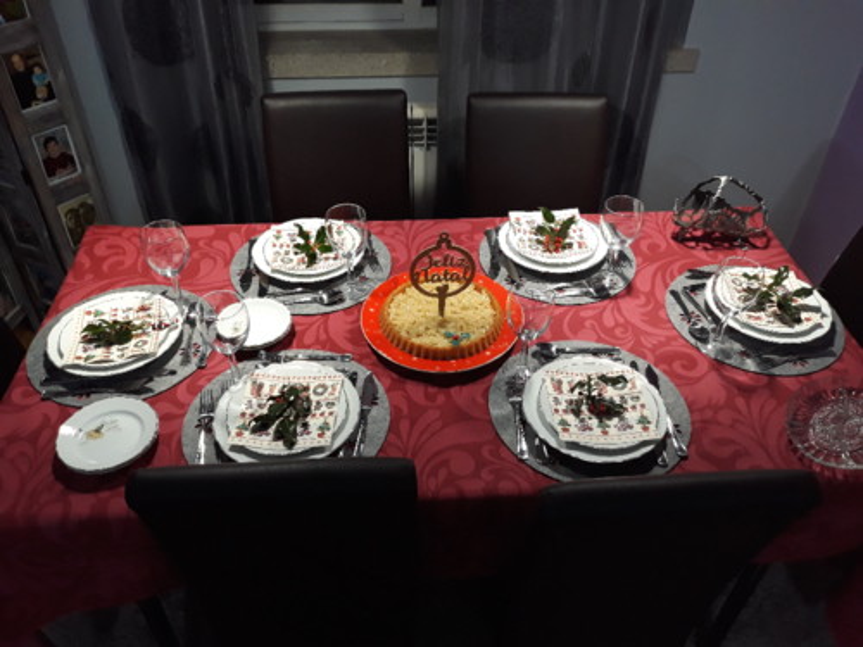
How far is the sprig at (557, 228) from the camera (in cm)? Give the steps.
Endpoints: (549, 208), (549, 252)
True span: about 10.2 cm
Apparent span = 252 - 208 = 44 px
Focal length: about 670 px
Depth = focal length * true span / apparent span = 670 * 10.2 / 44 = 155.3 cm
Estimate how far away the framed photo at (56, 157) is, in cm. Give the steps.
Endpoints: (48, 129), (65, 178)
True span: about 15.3 cm
Apparent span = sqrt((65 - 48)^2 + (178 - 129)^2) = 52 px
Depth = focal length * true span / apparent span = 670 * 15.3 / 52 = 197.1 cm
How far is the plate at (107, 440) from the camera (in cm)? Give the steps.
Endpoints: (56, 455), (157, 415)
True span: about 19.1 cm
Apparent span = sqrt((157 - 56)^2 + (455 - 415)^2) = 109 px
Depth = focal length * true span / apparent span = 670 * 19.1 / 109 = 117.4 cm
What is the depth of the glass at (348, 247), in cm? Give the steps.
Endpoints: (343, 202), (357, 300)
True span: about 22.0 cm
Apparent span = sqrt((357 - 343)^2 + (300 - 202)^2) = 99 px
Depth = focal length * true span / apparent span = 670 * 22.0 / 99 = 148.9 cm
